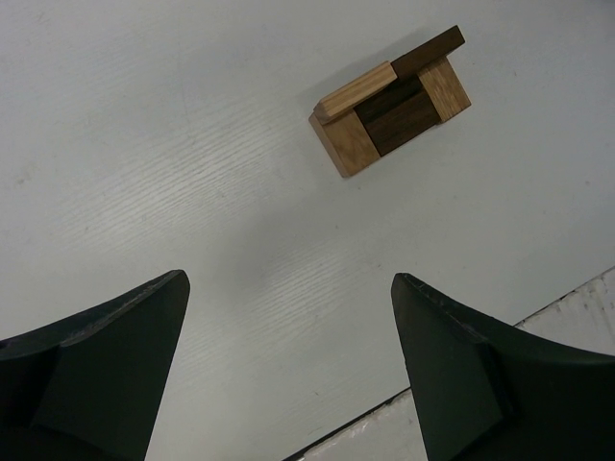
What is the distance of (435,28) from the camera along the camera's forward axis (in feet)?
1.079

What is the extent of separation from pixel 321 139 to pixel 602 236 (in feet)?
0.995

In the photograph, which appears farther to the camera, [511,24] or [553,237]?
[553,237]

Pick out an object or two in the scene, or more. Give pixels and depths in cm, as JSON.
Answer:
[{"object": "bare table", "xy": [288, 279], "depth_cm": 33.2}, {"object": "white strip", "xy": [577, 307], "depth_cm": 37.8}]

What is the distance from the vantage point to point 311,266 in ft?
1.096

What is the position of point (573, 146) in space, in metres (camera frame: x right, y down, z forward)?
(0.261, -0.087, 0.359)

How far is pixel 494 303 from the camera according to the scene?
0.364 meters

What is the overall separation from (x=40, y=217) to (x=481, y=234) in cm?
38.5

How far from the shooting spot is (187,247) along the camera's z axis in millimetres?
317

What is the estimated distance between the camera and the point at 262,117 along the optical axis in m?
0.316

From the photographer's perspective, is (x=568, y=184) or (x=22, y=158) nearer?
(x=22, y=158)

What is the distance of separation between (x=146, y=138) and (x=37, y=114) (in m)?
0.083

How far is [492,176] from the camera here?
350mm

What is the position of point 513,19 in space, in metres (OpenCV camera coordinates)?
(0.191, -0.198, 0.338)

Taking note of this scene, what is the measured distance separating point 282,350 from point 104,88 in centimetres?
26.4

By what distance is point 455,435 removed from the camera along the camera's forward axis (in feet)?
0.289

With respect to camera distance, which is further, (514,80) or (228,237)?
(514,80)

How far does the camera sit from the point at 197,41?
0.303 m
